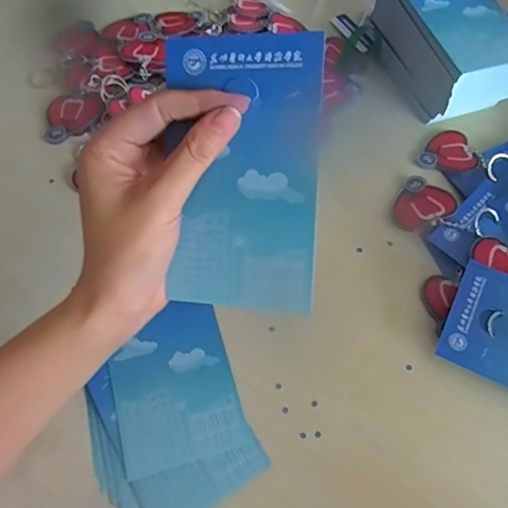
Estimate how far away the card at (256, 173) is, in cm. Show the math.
Edges: (248, 35), (248, 308)
True span: about 13.8 cm
Apparent span = 308 - 35 = 273 px
Focal length: about 490 px
Distance = focal length * true span / apparent span = 490 * 13.8 / 273 = 24.8 cm
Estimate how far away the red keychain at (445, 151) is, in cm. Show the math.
Edges: (418, 158), (478, 158)
True span: about 5.4 cm
Apparent span = 478 - 418 = 60 px
Distance = focal length * true span / apparent span = 490 * 5.4 / 60 = 44.1 cm
